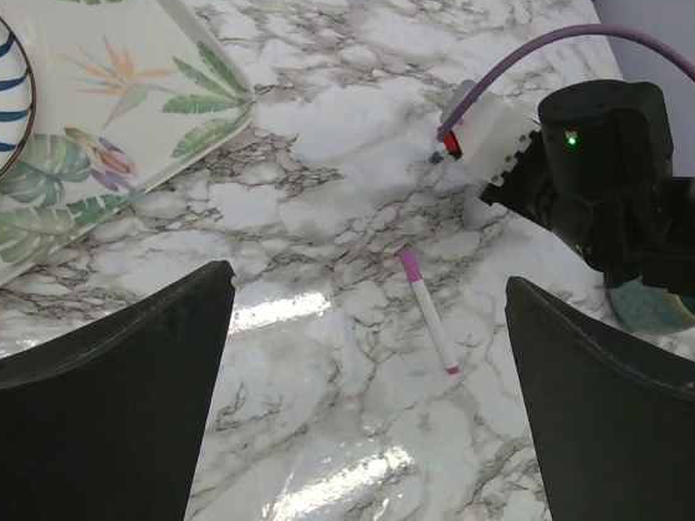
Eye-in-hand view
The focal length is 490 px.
**Question:** Report the depth value at the blue-striped plate near (9, 76). I need it in cm.
**Answer:** The z-distance from the camera to the blue-striped plate near (9, 76) is 33 cm.

**Question:** lateral offset of the leaf-patterned tray near (142, 92) from the end effector's fingertips. I need it in cm.
**Answer:** Seen from the wrist camera, the leaf-patterned tray near (142, 92) is offset from the fingertips by 19 cm left.

**Question:** can u tell if the blue-striped plate near (9, 76) is left or right of gripper
**Answer:** Relative to the end effector, the blue-striped plate near (9, 76) falls on the left.

**Question:** what depth is the leaf-patterned tray near (142, 92) at
I need it in cm.
**Answer:** The z-distance from the camera to the leaf-patterned tray near (142, 92) is 39 cm.

**Question:** Estimate how much forward motion is left before the fingertips come level with the pink-magenta cap near (407, 259). I need it in cm.
**Answer:** The forward distance from the fingertips along the tool axis to the pink-magenta cap near (407, 259) is 20 cm.

**Question:** Does aligning the hand with the pink-magenta cap near (407, 259) involve moving right?
**Answer:** yes

